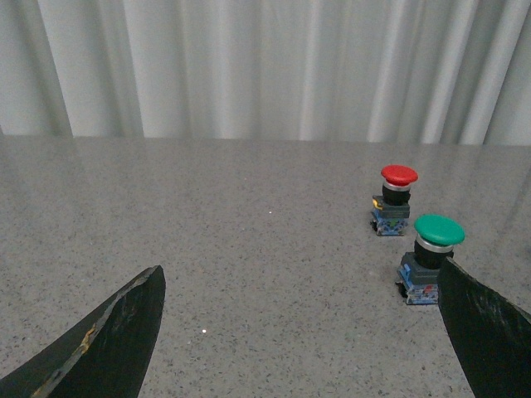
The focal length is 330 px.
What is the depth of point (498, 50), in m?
0.592
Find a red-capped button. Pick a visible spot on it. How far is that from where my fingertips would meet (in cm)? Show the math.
Where the fingertips would meet: at (298, 264), depth ≈ 10.2 cm
Red-capped button: at (397, 174), depth ≈ 35.7 cm
Forward = object depth - fingertip depth = 35.7 - 10.2 = 25.5 cm
Right of the fingertips ≈ 13.2 cm
Down from the fingertips ≈ -5.0 cm
Total distance = sqrt(forward^2 + right^2 + down^2) = sqrt(25.5^2 + 13.2^2 + (-5.0)^2) = 29.1 cm
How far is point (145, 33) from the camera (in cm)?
60.1
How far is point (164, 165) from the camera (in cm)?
56.8
